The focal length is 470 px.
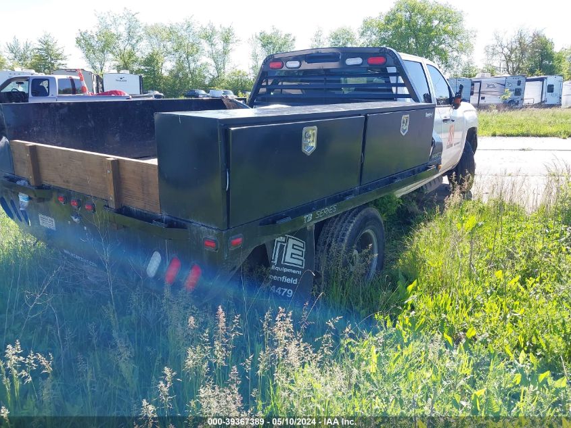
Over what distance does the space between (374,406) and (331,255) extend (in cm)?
153

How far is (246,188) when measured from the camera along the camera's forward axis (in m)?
2.66

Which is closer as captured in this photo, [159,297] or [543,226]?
[159,297]

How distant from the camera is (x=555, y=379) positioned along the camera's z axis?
3091mm

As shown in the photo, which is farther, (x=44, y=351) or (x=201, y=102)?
(x=201, y=102)

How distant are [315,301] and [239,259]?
3.10 ft

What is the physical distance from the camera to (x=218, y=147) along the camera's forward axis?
8.08ft

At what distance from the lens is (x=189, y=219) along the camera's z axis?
2.72 metres

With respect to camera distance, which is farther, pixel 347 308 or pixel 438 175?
pixel 438 175

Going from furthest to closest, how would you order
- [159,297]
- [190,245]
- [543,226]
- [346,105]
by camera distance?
[543,226] → [346,105] → [159,297] → [190,245]

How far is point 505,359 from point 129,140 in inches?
163

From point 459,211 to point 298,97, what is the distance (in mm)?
2456

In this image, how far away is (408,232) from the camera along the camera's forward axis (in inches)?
231

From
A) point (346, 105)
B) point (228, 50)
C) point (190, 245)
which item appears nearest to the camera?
point (190, 245)

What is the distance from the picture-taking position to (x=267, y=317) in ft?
9.91

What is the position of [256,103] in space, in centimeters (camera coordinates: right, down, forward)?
(-40, -151, 648)

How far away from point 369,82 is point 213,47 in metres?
65.5

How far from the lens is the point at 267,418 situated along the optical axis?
2541 mm

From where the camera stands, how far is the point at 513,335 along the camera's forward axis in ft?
11.4

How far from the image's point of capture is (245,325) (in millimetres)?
3404

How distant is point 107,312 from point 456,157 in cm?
558

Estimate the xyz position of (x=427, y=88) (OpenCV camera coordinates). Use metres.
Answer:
(1.80, -1.59, 6.03)

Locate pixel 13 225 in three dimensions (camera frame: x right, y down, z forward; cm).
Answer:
(-300, 13, 522)
